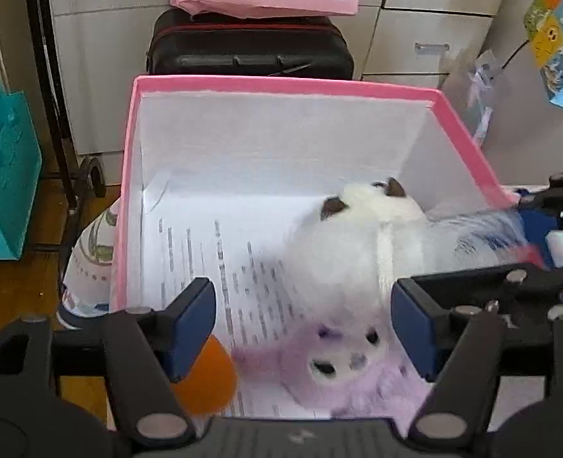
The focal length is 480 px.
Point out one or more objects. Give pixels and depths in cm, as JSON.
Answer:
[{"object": "lilac plush", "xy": [358, 366], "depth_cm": 24.8}, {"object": "pink box", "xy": [293, 89], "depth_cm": 28.6}, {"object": "black suitcase", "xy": [250, 53], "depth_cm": 74.4}, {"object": "orange ball", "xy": [208, 373], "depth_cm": 23.9}]

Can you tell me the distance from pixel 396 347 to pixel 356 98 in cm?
15.7

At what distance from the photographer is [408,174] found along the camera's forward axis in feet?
1.133

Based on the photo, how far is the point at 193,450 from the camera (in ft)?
0.189

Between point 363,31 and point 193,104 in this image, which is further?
point 363,31

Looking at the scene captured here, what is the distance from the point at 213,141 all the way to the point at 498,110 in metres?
1.051

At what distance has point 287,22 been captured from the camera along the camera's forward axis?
2.620 ft

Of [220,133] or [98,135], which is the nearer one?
[220,133]

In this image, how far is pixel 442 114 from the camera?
30.2 centimetres

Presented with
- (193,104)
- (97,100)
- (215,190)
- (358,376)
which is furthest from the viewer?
(97,100)

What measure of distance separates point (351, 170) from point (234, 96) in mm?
110

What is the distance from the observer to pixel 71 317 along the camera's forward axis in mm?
461

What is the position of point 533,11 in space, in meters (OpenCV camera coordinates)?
(0.537, -0.448, 0.831)

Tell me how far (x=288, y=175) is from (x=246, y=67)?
1.533 ft

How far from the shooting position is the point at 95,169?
110.7cm

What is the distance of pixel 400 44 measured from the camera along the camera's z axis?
1066 millimetres

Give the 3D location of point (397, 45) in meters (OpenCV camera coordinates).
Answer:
(0.281, -0.439, 1.065)

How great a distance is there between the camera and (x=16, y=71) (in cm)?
99.4
